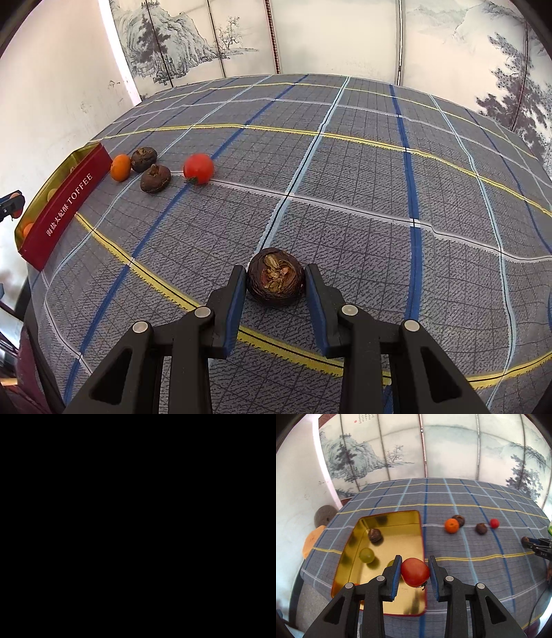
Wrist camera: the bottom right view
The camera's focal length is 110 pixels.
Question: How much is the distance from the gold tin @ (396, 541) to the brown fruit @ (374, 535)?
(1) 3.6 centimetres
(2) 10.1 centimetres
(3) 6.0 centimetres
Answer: 3

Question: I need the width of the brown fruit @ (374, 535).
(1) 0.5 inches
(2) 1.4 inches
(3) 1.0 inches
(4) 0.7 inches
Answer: 2

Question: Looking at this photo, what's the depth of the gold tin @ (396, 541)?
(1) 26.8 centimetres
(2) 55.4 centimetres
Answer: 1

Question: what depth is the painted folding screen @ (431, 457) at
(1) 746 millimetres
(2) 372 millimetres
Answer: 1

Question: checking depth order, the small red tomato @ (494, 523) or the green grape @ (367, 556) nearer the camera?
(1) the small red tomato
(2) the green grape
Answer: 2

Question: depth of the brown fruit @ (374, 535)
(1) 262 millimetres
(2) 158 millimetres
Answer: 1

